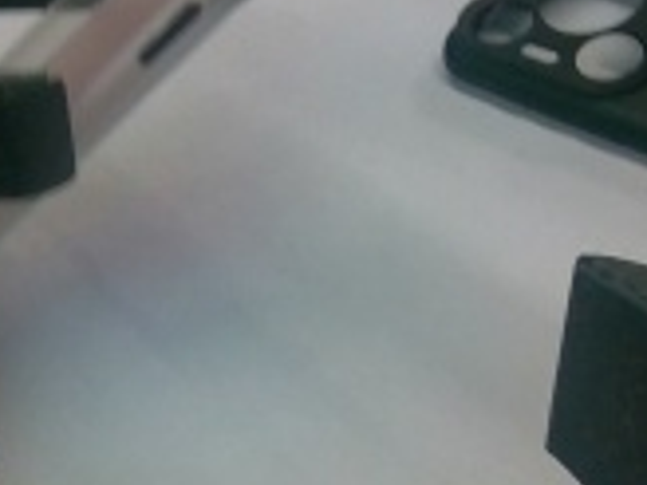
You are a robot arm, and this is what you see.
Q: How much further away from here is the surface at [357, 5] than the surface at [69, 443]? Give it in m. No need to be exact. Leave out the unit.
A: 0.07
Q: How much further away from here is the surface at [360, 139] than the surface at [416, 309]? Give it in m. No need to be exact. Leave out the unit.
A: 0.04
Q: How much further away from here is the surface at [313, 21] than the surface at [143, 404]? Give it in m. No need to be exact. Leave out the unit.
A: 0.07
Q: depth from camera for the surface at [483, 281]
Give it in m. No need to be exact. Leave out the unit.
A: 0.24
